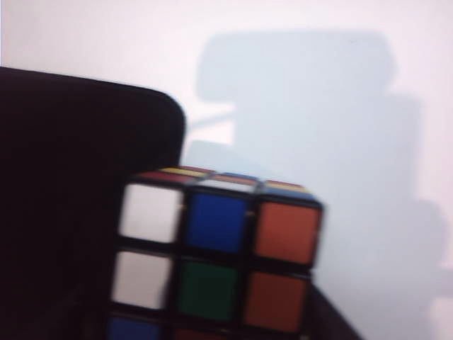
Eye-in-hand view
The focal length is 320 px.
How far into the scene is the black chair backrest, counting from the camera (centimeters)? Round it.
15 centimetres
